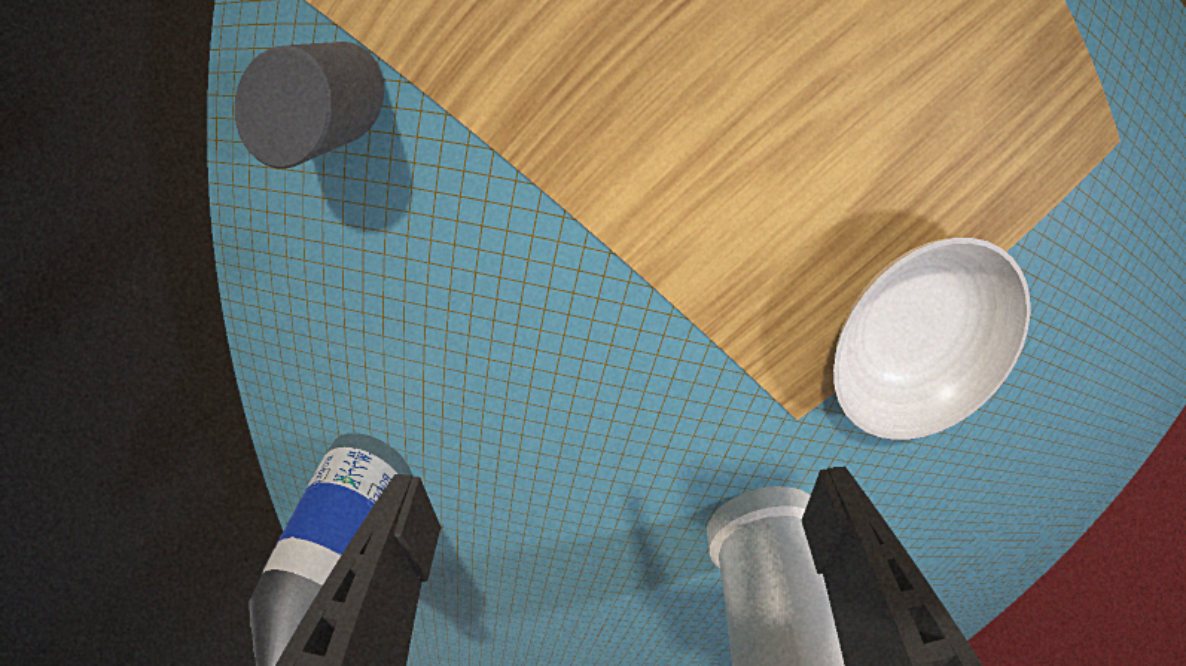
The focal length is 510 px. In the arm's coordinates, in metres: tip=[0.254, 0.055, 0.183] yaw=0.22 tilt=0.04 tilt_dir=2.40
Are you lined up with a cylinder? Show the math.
Cylinder: at (307, 101)
Spot straight below the gripper: (624, 219)
Error right in the image ≈ -0.127 m
Error up in the image ≈ 0.075 m
Image right, in the arm's axes = (cos(yaw), sin(yaw)) = (cos(0.22), sin(0.22)) = (0.976, 0.218)
Image up, in the arm's axes = (-sin(yaw), cos(yaw)) = (-0.218, 0.976)
Move = error right * image right + error up * image up = -0.127 * (0.976, 0.218) + 0.075 * (-0.218, 0.976) = (-0.140, 0.046) m
New position = tip + move = (0.254, 0.055) + (-0.140, 0.046) = (0.114, 0.101) m
Length of the move = sqrt((-0.140)^2 + 0.046^2) = 0.147 m
Lined up (within 0.02 m)? 0.147 >= 0.02, so no
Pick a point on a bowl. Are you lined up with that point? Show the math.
Bowl: at (932, 338)
Spot straight below the gripper: (624, 219)
Error right in the image ≈ 0.189 m
Error up in the image ≈ -0.064 m
Image right, in the arm's axes = (cos(yaw), sin(yaw)) = (cos(0.22), sin(0.22)) = (0.976, 0.218)
Image up, in the arm's axes = (-sin(yaw), cos(yaw)) = (-0.218, 0.976)
Move = error right * image right + error up * image up = 0.189 * (0.976, 0.218) + (-0.064) * (-0.218, 0.976) = (0.198, -0.021) m
New position = tip + move = (0.254, 0.055) + (0.198, -0.021) = (0.452, 0.034) m
Length of the move = sqrt(0.198^2 + (-0.021)^2) = 0.199 m
Lined up (within 0.02 m)? 0.199 >= 0.02, so no
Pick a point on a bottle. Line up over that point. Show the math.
Bottle: at (316, 541)
Spot straight below the gripper: (624, 219)
Error right in the image ≈ -0.179 m
Error up in the image ≈ -0.147 m
Image right, in the arm's axes = (cos(yaw), sin(yaw)) = (cos(0.22), sin(0.22)) = (0.976, 0.218)
Image up, in the arm's axes = (-sin(yaw), cos(yaw)) = (-0.218, 0.976)
Move = error right * image right + error up * image up = -0.179 * (0.976, 0.218) + (-0.147) * (-0.218, 0.976) = (-0.143, -0.182) m
New position = tip + move = (0.254, 0.055) + (-0.143, -0.182) = (0.111, -0.127) m
Length of the move = sqrt((-0.143)^2 + (-0.182)^2) = 0.231 m
Lined up already (within 0.02 m)? 0.231 >= 0.02, so no
